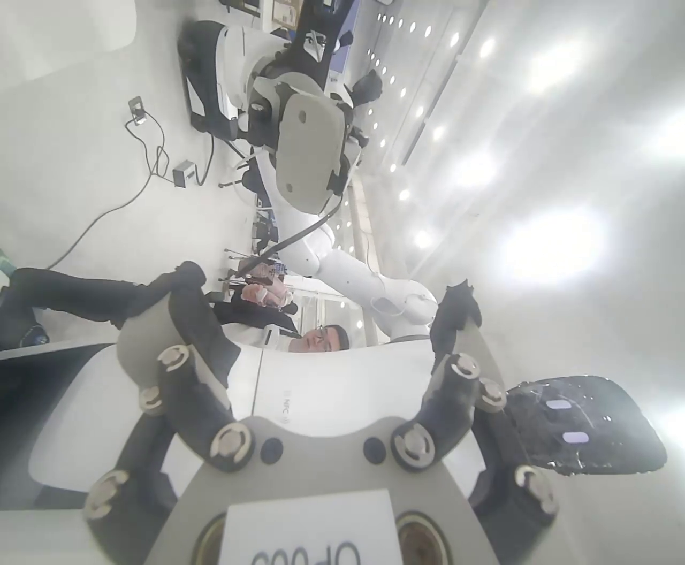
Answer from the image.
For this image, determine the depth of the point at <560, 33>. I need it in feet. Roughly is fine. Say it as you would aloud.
eleven feet
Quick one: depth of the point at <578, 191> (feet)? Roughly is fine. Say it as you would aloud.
ten feet
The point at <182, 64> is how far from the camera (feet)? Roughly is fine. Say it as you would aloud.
five feet
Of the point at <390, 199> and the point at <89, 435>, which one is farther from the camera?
the point at <390, 199>
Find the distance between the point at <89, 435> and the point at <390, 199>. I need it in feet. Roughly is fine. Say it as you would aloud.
twenty-two feet
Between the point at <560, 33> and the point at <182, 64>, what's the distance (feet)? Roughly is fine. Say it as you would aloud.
sixteen feet
